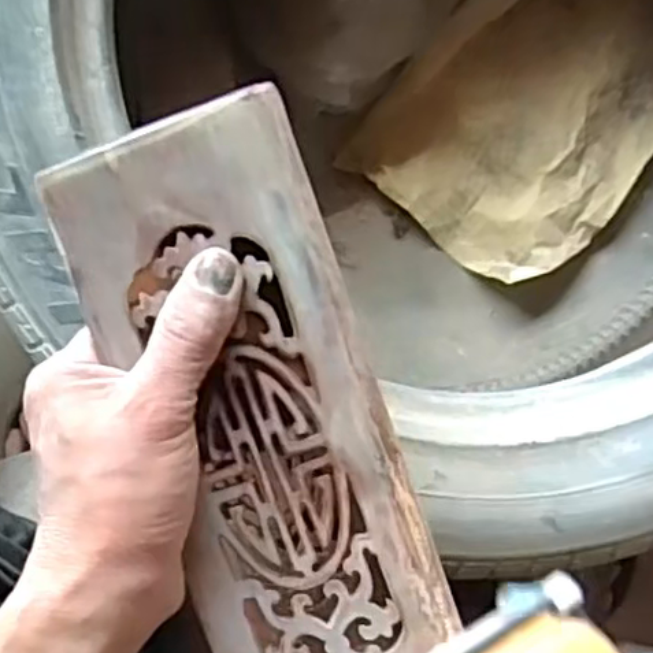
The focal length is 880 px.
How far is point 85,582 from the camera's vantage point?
27.4cm

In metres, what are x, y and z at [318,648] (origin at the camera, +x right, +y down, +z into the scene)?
(-0.003, 0.124, 0.324)

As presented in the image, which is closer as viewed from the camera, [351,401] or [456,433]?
[351,401]

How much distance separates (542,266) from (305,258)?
380 mm

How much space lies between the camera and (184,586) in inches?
12.44

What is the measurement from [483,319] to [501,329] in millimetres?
15

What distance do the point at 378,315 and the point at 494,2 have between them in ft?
0.762

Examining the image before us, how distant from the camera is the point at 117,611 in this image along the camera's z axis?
27.8 cm

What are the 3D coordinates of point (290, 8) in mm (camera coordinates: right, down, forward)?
(-27, -214, 644)

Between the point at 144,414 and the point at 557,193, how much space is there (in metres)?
0.474

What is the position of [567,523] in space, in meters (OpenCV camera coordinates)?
(0.127, 0.106, 0.467)

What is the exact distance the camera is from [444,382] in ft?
2.264

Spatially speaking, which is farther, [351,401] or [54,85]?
[54,85]

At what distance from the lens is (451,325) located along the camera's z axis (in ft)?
2.245

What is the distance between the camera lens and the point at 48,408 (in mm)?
306

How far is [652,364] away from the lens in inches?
19.77

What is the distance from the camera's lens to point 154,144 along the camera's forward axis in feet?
1.061

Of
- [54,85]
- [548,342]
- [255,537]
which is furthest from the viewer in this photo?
[548,342]

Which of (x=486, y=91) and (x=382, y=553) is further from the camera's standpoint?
(x=486, y=91)

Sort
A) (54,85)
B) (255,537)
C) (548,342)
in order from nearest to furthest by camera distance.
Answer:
1. (255,537)
2. (54,85)
3. (548,342)

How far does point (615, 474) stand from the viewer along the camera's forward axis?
0.470m

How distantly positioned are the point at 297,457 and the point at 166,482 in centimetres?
5.8

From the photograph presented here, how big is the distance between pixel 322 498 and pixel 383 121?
1.332 feet
